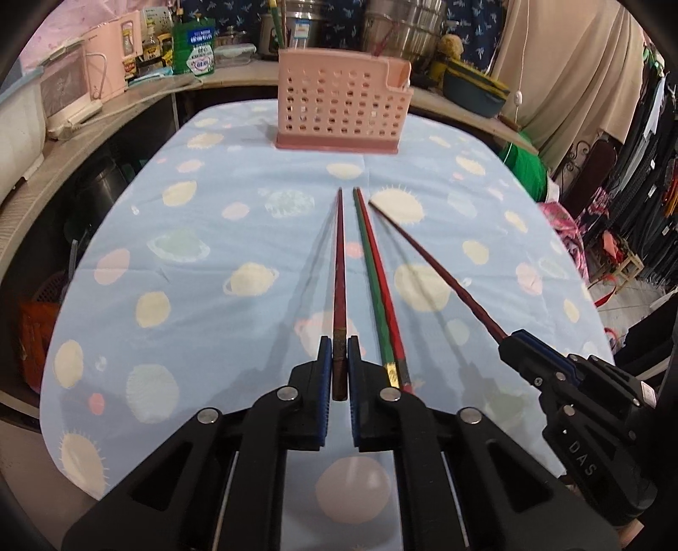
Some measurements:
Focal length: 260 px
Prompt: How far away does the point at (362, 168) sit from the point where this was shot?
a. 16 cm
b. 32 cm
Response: b.

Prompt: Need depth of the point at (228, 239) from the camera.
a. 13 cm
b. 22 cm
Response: b.

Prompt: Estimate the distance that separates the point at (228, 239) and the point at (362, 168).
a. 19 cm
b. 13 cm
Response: a.

